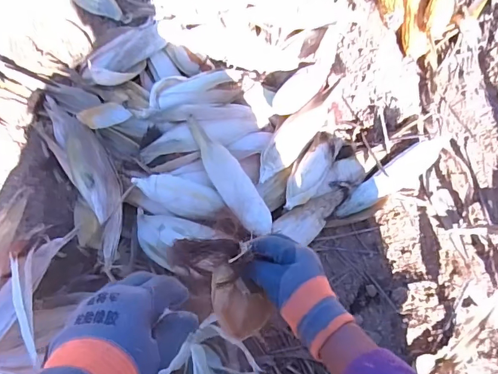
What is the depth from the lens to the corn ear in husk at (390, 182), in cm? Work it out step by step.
Edge pixels: (341, 218), (447, 139)
True size across the line of sight ~ 23.1 cm
Size in the image = sqrt((447 - 341)**2 + (218 - 139)**2) = 132 px
Focal length ~ 440 px
Distance from the camera = focal length * true size / size in the image = 440 * 23.1 / 132 = 77.0 cm
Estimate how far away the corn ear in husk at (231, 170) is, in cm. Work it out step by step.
Edge pixels: (190, 116), (265, 234)
True size across the line of sight ~ 23.9 cm
Size in the image = sqrt((265 - 190)**2 + (234 - 116)**2) = 140 px
Distance from the camera = focal length * true size / size in the image = 440 * 23.9 / 140 = 75.1 cm
